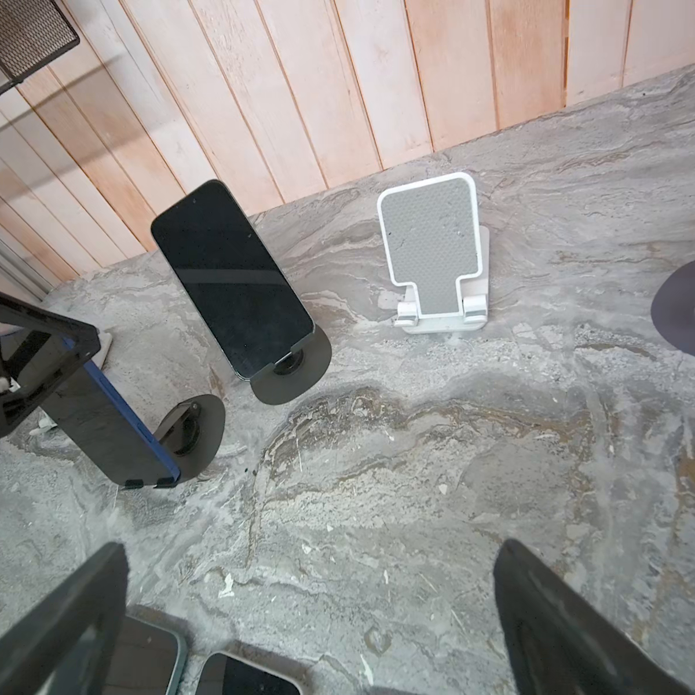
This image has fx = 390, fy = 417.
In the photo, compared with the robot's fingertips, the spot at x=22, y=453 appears higher.
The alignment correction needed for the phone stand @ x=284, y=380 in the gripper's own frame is 19 millimeters left and 98 millimeters down.
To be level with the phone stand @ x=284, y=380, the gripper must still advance 235 millimeters.
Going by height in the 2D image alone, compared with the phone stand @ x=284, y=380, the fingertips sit lower.
